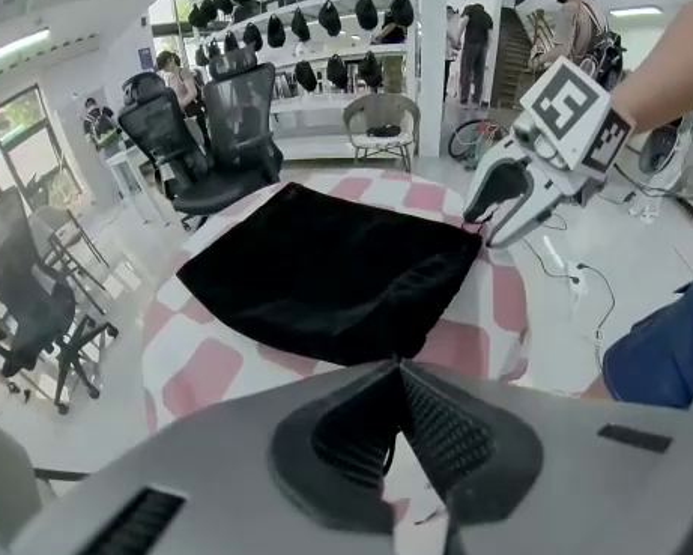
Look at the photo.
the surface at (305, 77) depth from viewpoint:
1385 millimeters.
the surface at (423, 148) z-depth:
1979 millimeters.
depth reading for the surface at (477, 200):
231 millimeters.
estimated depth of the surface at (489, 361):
168 millimeters.
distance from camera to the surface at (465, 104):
2499 millimeters.
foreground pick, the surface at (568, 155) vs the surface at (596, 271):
The surface at (568, 155).
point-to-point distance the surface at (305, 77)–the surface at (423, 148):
1292 millimeters.
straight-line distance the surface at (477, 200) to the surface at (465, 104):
3714 millimeters.
